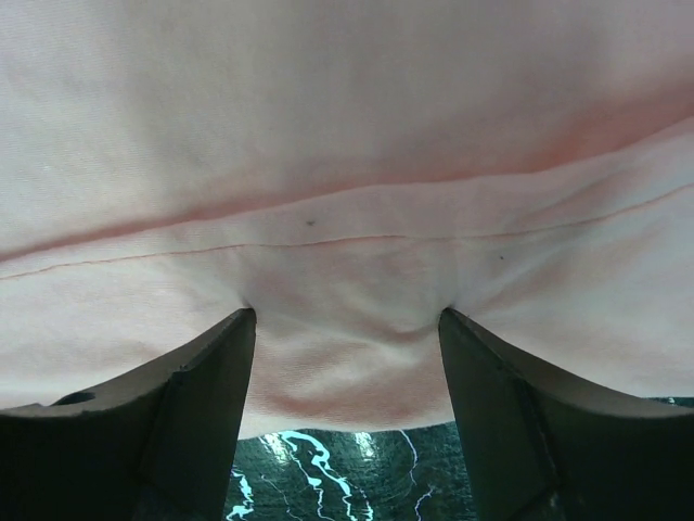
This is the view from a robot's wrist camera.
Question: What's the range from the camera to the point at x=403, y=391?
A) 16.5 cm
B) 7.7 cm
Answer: A

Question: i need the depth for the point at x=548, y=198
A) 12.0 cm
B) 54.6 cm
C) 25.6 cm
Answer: A

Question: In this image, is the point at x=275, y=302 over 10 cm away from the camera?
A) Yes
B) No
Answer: A

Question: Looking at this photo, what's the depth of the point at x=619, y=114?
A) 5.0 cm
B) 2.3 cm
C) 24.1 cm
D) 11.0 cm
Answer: D

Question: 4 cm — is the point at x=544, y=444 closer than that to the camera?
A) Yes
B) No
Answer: B

